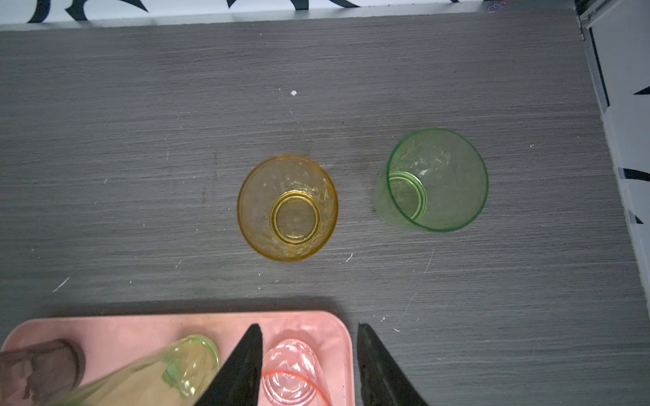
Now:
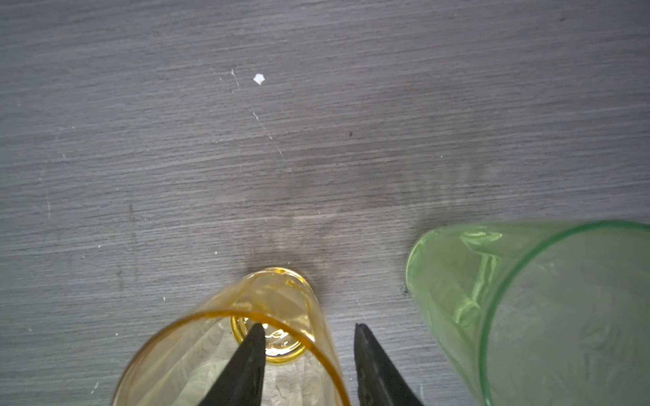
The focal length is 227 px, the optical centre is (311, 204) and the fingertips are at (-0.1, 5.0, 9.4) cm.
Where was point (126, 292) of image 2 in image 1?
[206, 204]
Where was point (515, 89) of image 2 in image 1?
[432, 104]
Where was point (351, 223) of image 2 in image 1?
[342, 170]
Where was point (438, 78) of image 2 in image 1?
[390, 97]
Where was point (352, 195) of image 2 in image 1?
[342, 155]
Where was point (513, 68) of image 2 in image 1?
[430, 94]
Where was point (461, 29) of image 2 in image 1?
[402, 74]
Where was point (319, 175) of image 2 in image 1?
[324, 143]
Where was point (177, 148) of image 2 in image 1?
[245, 125]
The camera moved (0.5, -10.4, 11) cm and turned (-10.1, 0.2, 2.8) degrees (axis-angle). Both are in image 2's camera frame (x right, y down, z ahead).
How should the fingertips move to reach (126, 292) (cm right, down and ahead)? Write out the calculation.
Same point in image 1: (206, 204)
Lens distortion: small
With the camera's turn undone = (206, 204) rotated by (10.1, -0.2, -2.8) degrees = (203, 169)
Disparity in y = 169 - 292 = -123 px
Pixels from centre = 169 - 204 = -35 px
Depth = (focal length * move down - pixels from centre * move ahead) / disparity = (227 * (-10.4) - (-35) * 11) / (-123) = (-2360.8 - (-385)) / (-123) = -1975.8 / (-123) = 16.1 cm
Right of the camera ≈ -13.1 cm
Down from the camera ≈ 5.9 cm
Offset = (right, down, depth) - fingertips = (-13.1, 5.9, 16.1) - (-0.1, 5.0, 9.4) = (-13.0, 0.9, 6.7) cm
Between the fingers? no
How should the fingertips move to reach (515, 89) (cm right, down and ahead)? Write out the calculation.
Same point in image 1: (432, 104)
Lens distortion: small
With the camera's turn undone = (432, 104) rotated by (10.1, -0.2, -2.8) degrees = (437, 45)
Disparity in x = 437 - 515 = -78 px
Pixels from centre = 437 - 311 = 126 px
Depth = (focal length * move right - pixels from centre * move ahead) / disparity = (227 * 0.5 - 126 * 11) / (-78) = (113.5 - 1386) / (-78) = -1272.5 / (-78) = 16.3 cm
Right of the camera ≈ 14.7 cm
Down from the camera ≈ -7.8 cm
Offset = (right, down, depth) - fingertips = (14.7, -7.8, 16.3) - (-0.1, 5.0, 9.4) = (14.8, -12.8, 6.9) cm
Between the fingers? no
